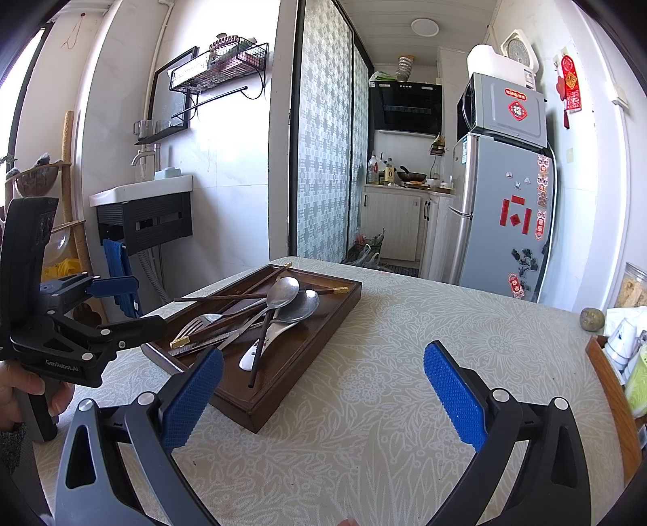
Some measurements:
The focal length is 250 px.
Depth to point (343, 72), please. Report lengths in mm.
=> approx. 1308 mm
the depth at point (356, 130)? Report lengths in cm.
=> approx. 178.9 cm
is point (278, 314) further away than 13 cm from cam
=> yes
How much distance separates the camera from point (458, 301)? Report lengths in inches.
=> approx. 15.6 in
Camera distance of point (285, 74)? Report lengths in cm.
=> approx. 69.2 cm
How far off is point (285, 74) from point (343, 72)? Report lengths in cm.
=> approx. 95.0 cm
